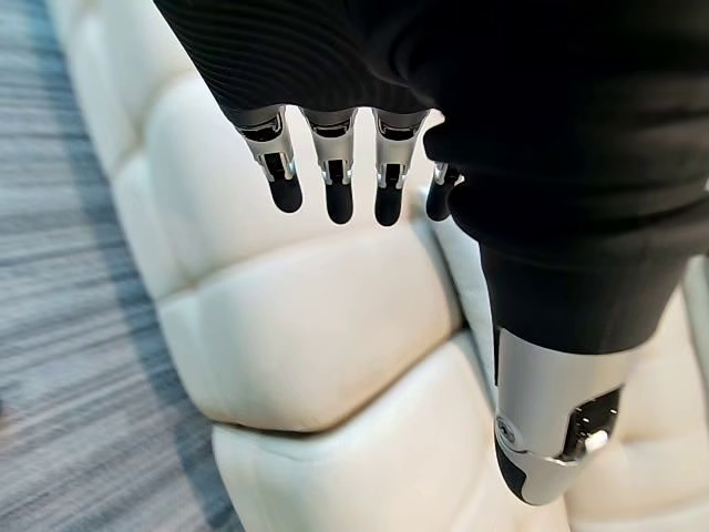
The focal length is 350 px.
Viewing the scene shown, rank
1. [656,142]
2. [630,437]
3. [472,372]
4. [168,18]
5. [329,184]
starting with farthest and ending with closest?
[630,437], [472,372], [329,184], [168,18], [656,142]

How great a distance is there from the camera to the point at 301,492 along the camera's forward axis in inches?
15.50

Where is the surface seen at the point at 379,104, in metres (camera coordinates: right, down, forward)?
(0.004, -0.045, 0.086)

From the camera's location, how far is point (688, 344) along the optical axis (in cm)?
73.1

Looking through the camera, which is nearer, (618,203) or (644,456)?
(618,203)

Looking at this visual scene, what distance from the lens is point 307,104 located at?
88mm

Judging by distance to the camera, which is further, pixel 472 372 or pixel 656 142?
pixel 472 372

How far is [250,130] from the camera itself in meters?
0.13

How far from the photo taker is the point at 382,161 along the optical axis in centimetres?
15.6

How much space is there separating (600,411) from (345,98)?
0.09 metres

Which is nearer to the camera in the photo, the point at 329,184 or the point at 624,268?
the point at 624,268

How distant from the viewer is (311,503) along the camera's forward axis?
0.39 metres

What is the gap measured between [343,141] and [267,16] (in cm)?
8.6

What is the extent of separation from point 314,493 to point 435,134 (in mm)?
419

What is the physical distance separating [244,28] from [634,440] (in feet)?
3.35

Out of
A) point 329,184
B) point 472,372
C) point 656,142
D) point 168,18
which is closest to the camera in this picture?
point 656,142

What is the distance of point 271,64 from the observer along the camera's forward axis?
0.07 metres

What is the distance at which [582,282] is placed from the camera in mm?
50

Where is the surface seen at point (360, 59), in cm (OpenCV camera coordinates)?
(0.0, -4.4, 6.8)

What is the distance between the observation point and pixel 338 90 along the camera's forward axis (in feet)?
0.27

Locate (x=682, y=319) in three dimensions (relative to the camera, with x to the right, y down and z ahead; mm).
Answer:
(675, 73, 725)

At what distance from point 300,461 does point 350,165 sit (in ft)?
1.15
